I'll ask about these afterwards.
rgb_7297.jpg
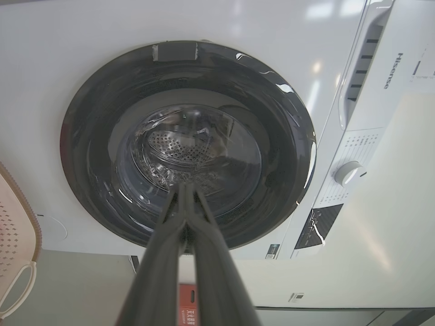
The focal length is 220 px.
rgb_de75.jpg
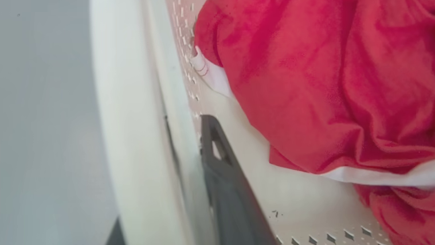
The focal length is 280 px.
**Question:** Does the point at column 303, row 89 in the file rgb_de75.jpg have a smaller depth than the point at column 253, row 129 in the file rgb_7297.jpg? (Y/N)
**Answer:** Y

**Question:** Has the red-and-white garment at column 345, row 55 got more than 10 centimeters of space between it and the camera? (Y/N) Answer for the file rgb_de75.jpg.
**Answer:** Y

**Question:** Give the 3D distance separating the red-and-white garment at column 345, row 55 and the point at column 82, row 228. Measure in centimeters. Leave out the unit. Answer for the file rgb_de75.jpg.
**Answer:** 21.1

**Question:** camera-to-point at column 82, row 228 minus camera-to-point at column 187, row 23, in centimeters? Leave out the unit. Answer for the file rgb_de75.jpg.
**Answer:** 3.2

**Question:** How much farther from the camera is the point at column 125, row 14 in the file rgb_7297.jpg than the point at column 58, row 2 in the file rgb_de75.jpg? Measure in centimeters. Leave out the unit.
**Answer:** 10.1

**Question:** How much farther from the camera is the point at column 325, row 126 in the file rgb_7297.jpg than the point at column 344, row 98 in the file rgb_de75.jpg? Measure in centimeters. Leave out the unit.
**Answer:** 24.1

